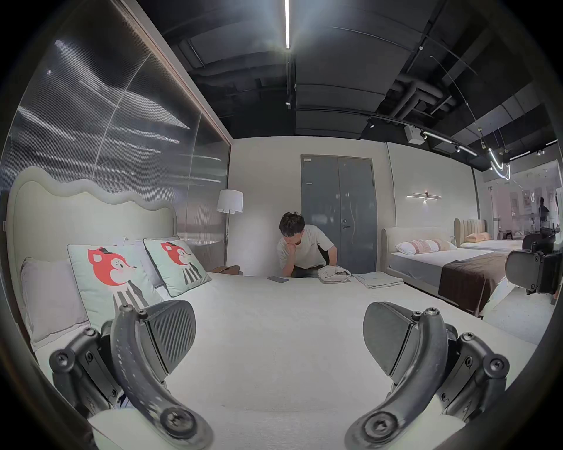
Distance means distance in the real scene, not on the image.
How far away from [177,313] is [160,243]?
1.087 meters

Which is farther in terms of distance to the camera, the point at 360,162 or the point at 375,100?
the point at 360,162

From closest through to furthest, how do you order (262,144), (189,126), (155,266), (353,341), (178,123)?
(353,341) → (155,266) → (178,123) → (189,126) → (262,144)

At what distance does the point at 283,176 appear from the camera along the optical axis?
2928mm

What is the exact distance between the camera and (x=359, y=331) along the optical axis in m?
0.497

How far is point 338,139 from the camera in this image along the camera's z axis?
2.911 m

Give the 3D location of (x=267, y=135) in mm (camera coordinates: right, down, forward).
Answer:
(-286, -1755, 2987)

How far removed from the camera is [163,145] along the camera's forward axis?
1.238 metres

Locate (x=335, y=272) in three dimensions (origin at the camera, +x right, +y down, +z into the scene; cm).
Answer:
(39.0, 34.6, 114.6)

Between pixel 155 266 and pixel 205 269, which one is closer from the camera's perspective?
pixel 155 266

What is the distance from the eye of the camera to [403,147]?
2.800 meters

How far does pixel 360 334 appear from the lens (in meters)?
0.476

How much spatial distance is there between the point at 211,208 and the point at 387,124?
4.078m

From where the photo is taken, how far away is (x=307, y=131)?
282.6cm

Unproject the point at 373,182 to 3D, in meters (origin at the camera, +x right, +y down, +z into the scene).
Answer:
(1.750, -0.808, 2.841)

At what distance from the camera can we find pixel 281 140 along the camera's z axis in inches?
116.84

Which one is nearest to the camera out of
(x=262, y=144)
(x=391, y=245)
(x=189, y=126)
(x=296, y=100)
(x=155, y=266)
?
(x=155, y=266)

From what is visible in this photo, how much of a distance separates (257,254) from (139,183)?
2.152 m

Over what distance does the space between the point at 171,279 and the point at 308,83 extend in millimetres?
2496

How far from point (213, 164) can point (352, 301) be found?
2574 millimetres

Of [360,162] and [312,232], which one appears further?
[360,162]

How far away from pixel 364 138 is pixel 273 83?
212.5cm

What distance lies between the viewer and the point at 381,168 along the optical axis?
2.839 meters
